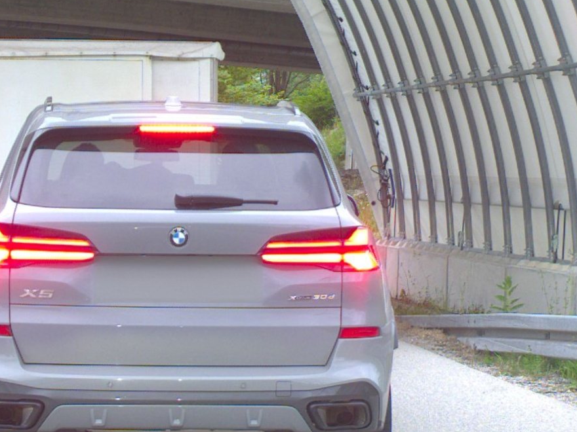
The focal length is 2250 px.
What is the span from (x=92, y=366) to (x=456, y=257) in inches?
593

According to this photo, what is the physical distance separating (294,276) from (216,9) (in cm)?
3977

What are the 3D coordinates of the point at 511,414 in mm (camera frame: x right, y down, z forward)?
(1335, 1178, 13465)

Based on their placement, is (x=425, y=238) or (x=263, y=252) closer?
(x=263, y=252)

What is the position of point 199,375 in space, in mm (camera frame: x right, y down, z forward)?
(-361, 647, 9173)

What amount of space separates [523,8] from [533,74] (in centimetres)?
63

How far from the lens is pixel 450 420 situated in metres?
13.1

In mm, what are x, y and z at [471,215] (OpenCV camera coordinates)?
(2010, -3, 24709)

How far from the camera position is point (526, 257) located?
73.8 feet

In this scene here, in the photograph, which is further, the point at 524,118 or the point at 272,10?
the point at 272,10

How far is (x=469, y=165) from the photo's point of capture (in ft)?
80.6

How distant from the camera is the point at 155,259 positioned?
9152 mm

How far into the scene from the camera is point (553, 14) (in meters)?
20.2

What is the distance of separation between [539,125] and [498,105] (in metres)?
1.16

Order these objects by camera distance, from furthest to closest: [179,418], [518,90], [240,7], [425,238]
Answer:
[240,7] > [425,238] > [518,90] > [179,418]

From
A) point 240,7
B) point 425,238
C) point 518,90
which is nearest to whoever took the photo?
point 518,90

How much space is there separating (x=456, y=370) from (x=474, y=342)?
2.70m

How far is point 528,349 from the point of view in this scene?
56.9 ft

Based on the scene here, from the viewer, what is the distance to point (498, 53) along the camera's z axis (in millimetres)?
22284

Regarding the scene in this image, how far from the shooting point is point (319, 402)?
9.23 metres

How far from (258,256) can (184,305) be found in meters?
0.36

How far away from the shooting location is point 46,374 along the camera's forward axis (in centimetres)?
921

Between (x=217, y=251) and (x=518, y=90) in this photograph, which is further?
(x=518, y=90)
